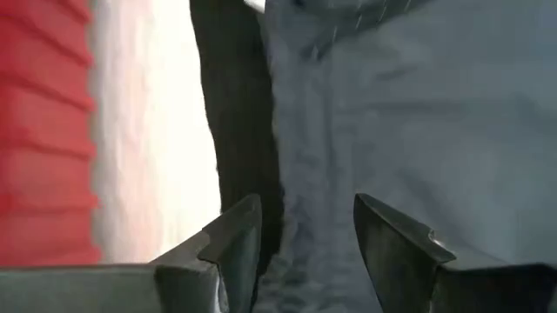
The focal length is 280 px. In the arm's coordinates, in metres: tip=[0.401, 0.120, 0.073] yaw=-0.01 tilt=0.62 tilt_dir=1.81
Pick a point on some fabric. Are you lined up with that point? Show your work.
Fabric: at (414, 116)
Going straight down, the gripper lands at: (317, 217)
Gap right in the picture: about 0.064 m
Gap up in the picture: about 0.062 m
Picture right, in the arm's axes = (cos(yaw), sin(yaw)) = (cos(-0.01), sin(-0.01)) = (1.000, -0.010)
Picture up, in the arm's axes = (-sin(yaw), cos(yaw)) = (0.010, 1.000)
Move = gap right * picture right + gap up * picture up = 0.064 * (1.000, -0.010) + 0.062 * (0.010, 1.000) = (0.065, 0.061) m
Target = tip + move = (0.401, 0.120) + (0.065, 0.061) = (0.466, 0.181) m
Length of the move = sqrt(0.065^2 + 0.061^2) = 0.089 m
Lined up (within 0.02 m)? 0.089 >= 0.02, so no
